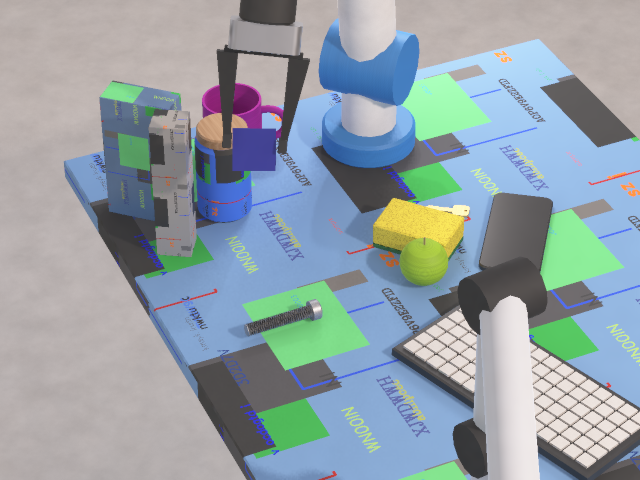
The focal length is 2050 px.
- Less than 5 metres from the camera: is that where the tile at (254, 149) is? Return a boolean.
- True
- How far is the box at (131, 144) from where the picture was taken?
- 2.6 metres.
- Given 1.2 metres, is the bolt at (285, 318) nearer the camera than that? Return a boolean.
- False
